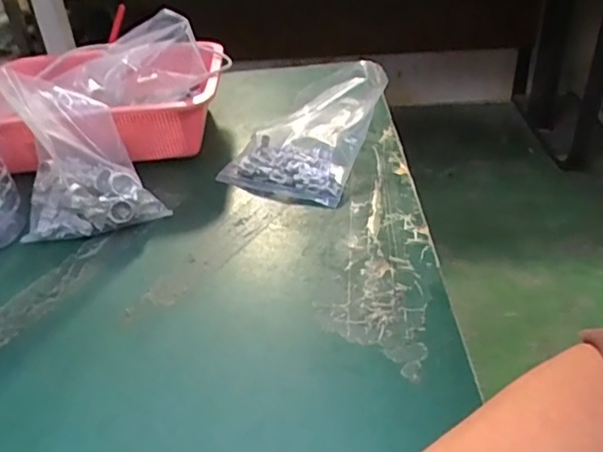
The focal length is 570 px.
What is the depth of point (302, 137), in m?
0.606
